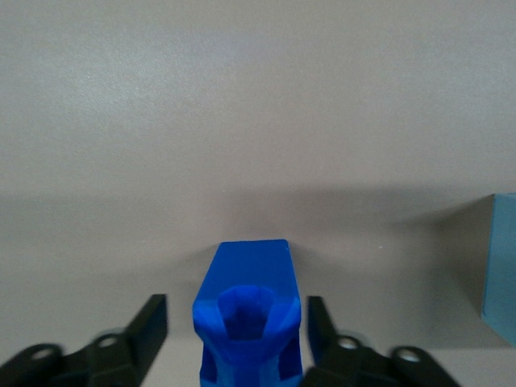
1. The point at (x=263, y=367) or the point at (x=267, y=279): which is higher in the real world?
The point at (x=263, y=367) is higher.
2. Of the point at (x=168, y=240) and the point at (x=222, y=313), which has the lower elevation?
It's the point at (x=168, y=240).
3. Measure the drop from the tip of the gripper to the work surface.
I'd estimate 52 millimetres.
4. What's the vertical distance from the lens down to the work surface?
It's 196 millimetres up.
